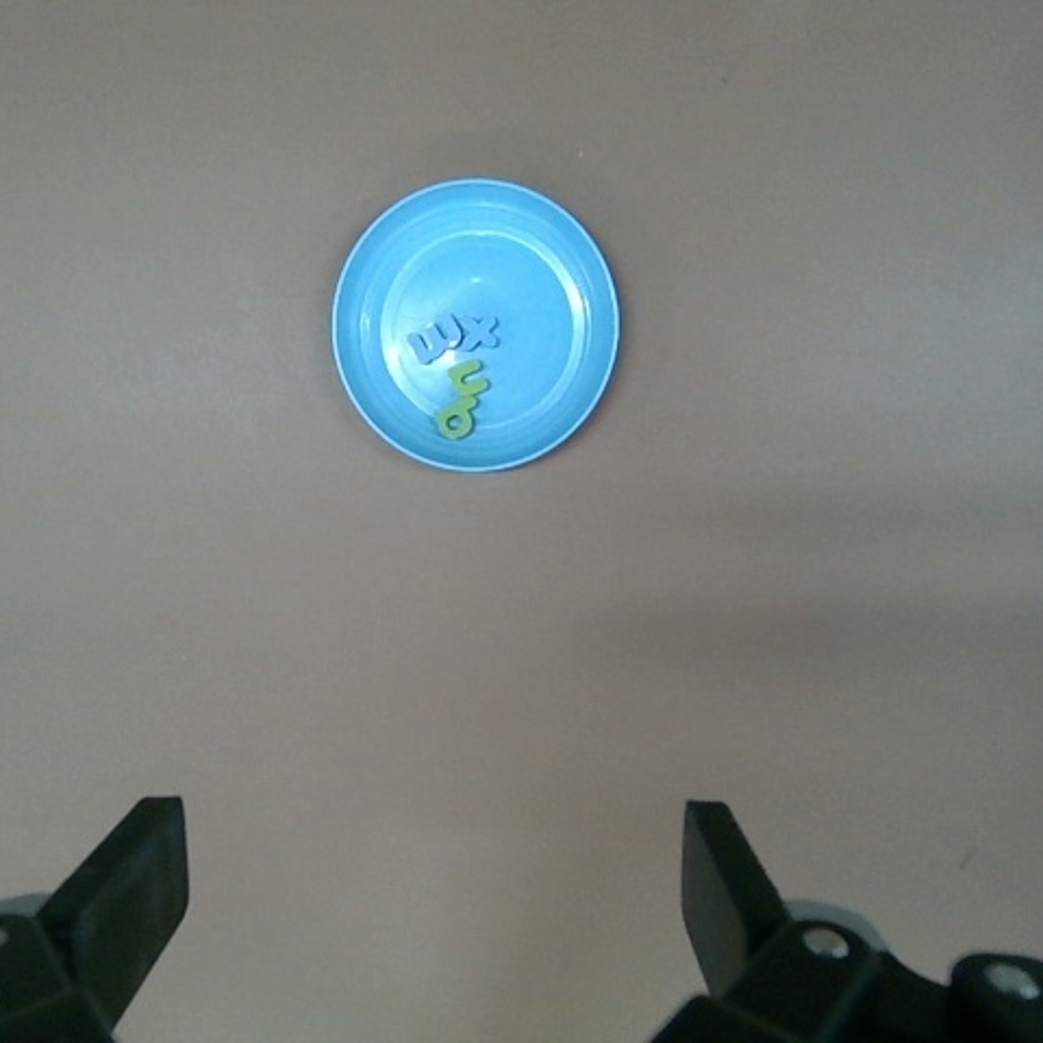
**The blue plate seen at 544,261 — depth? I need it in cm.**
about 58.8cm

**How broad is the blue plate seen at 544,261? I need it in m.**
about 0.201m

